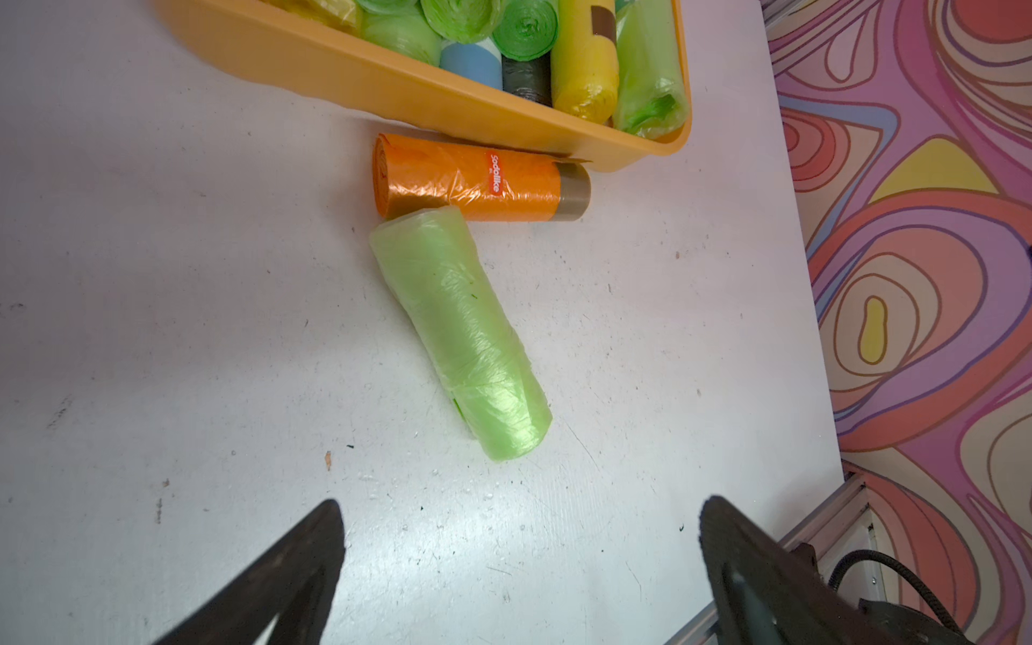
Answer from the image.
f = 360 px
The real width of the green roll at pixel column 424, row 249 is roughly 4.8 cm.
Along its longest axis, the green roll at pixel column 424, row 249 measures 14.1 cm.
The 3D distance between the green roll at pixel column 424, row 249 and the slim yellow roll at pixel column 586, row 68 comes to 14.7 cm.
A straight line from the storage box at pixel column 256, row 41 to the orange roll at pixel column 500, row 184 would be 13.0 cm long.
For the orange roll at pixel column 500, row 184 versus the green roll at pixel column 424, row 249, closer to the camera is the green roll.
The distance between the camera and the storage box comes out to 15.6 cm.
